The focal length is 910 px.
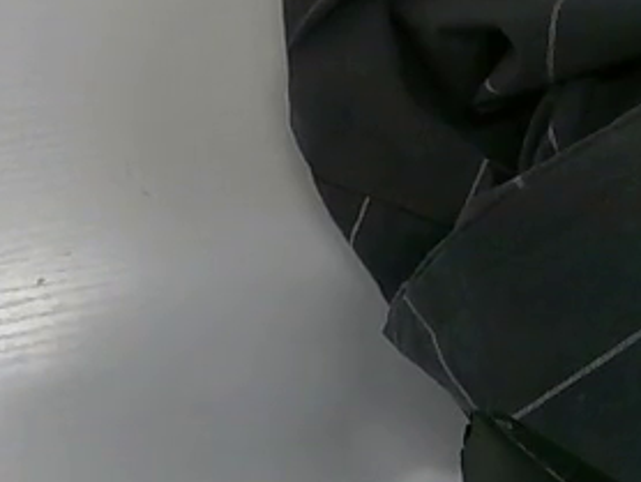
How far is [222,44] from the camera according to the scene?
346 mm

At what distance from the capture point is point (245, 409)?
1.119 ft

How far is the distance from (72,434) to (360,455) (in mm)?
111

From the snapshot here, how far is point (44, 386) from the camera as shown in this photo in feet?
1.059

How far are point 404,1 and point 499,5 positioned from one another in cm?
3.9

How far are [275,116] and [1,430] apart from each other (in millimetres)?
155

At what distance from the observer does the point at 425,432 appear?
0.359m

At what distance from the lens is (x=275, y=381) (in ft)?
1.131

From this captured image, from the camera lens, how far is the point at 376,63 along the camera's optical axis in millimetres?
299

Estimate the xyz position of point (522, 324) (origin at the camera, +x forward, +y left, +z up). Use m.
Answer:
(0.210, -0.046, -0.019)

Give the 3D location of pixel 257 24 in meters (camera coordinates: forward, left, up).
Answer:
(0.350, 0.025, 0.082)

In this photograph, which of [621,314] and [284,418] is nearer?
[621,314]

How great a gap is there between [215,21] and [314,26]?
2.25 inches

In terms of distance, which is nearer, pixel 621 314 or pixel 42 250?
pixel 621 314

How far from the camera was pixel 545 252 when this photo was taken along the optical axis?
20.6 cm

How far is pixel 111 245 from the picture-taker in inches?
13.02

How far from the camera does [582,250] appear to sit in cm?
20.2

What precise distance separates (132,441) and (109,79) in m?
0.134

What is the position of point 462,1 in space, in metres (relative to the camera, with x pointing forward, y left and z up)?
(0.277, -0.041, 0.070)

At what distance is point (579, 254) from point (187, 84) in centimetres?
18.5

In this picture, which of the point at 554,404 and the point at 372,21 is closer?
the point at 554,404
